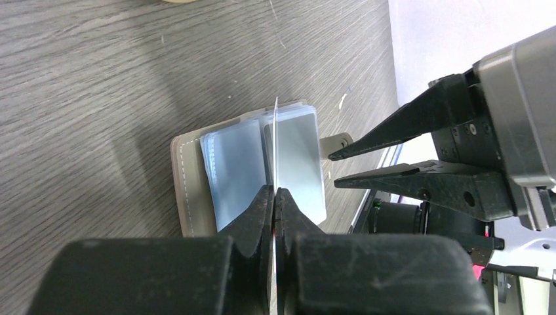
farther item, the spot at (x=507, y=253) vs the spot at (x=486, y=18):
The spot at (x=486, y=18).
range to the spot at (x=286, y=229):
0.087 metres.
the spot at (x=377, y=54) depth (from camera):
0.447 metres.
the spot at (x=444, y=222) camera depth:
0.340 metres.
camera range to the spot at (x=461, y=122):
0.126 metres.
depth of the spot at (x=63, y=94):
0.104 metres.
